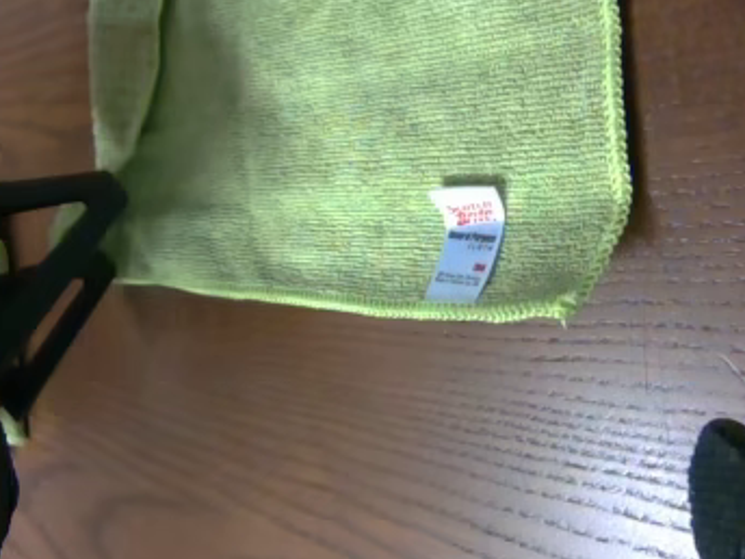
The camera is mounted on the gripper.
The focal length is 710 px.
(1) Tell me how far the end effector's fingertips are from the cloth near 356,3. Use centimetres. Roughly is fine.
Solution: 18 centimetres
